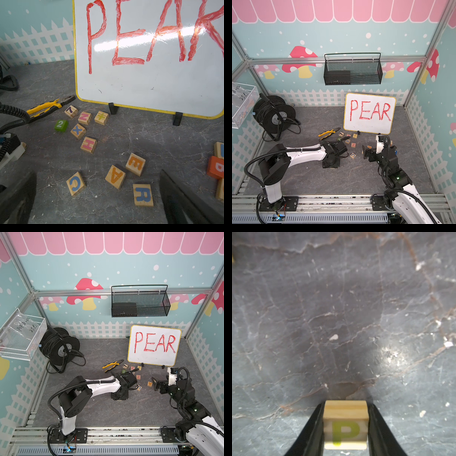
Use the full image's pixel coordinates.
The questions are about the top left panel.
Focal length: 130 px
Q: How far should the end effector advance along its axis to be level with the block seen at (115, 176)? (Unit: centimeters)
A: 10.1 cm more.
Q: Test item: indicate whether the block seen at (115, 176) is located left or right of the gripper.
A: I'd say right.
